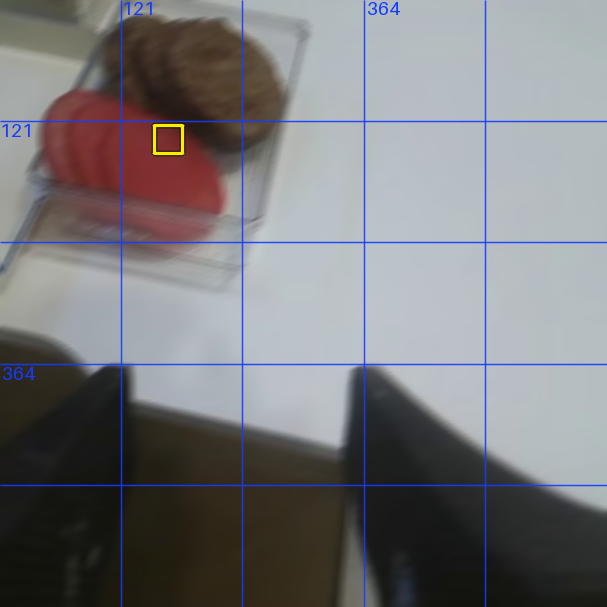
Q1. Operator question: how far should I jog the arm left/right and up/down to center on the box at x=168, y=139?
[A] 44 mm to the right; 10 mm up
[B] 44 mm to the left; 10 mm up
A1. [B]

